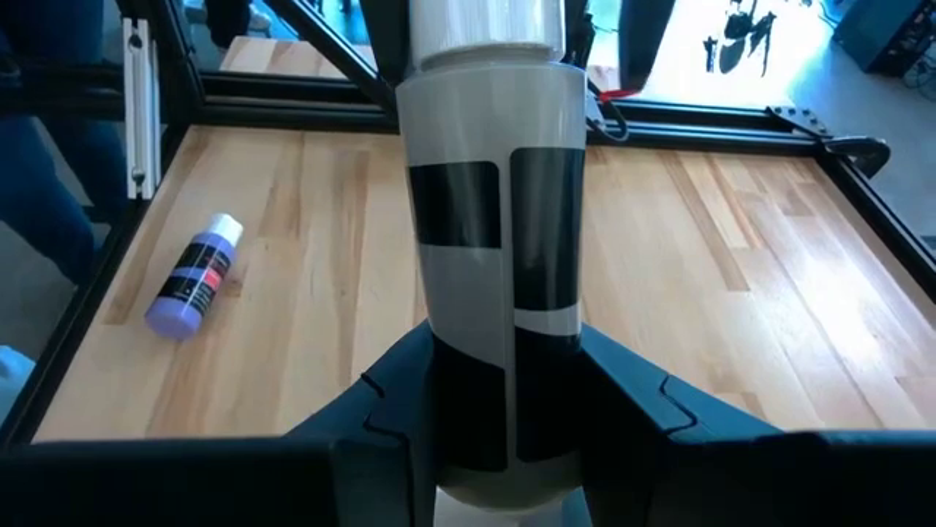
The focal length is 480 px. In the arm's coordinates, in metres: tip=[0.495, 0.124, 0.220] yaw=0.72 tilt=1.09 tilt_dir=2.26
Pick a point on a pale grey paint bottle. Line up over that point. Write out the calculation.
Pale grey paint bottle: pixel (495, 220)
Going straight down, the gripper lands at: (512, 340)
Error right in the image ≈ -0.009 m
Error up in the image ≈ -0.004 m
Image right, in the arm's axes = (cos(yaw), sin(yaw)) = (cos(0.72), sin(0.72)) = (0.752, 0.659)
Image up, in the arm's axes = (-sin(yaw), cos(yaw)) = (-0.659, 0.752)
Move = error right * image right + error up * image up = -0.009 * (0.752, 0.659) + (-0.004) * (-0.659, 0.752) = (-0.004, -0.009) m
New position = tip + move = (0.495, 0.124) + (-0.004, -0.009) = (0.491, 0.115) m
Distance to move = sqrt((-0.004)^2 + (-0.009)^2) = 0.010 m
Lined up to begin with (within 0.02 m)? 0.010 < 0.02, so yes
